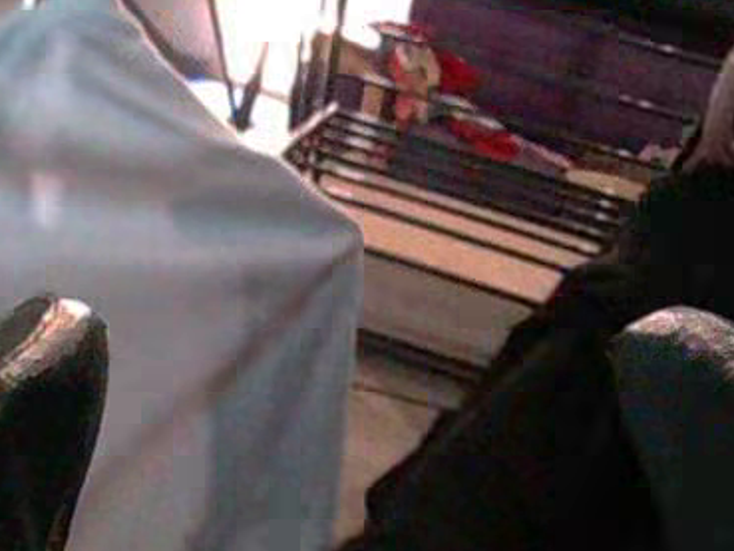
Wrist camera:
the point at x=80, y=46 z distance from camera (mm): 303
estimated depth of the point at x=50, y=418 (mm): 78
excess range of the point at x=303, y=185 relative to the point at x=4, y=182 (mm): 104
